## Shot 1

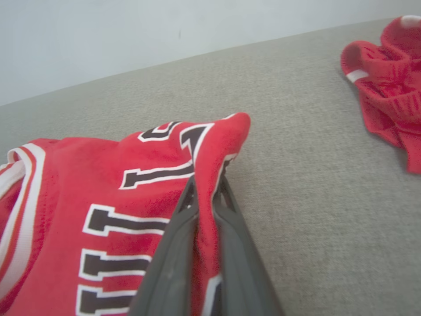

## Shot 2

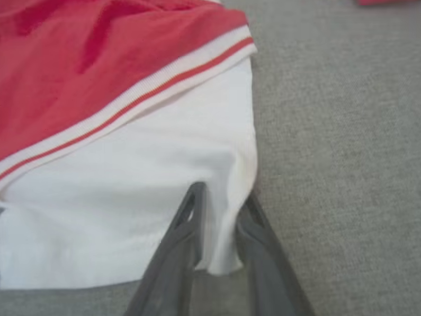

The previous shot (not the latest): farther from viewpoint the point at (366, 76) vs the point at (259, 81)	The point at (259, 81).
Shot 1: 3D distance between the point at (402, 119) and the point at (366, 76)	6.2cm.
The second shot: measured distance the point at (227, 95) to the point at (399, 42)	9.5cm.
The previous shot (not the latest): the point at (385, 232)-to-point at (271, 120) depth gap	7.7cm.
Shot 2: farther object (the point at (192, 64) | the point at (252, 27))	The point at (252, 27).
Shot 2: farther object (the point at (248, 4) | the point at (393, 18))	The point at (248, 4).
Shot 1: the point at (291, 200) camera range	13.3cm.
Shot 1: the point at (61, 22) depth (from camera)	49.2cm.
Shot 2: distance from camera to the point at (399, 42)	13.4cm.
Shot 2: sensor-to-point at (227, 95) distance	13.2cm.
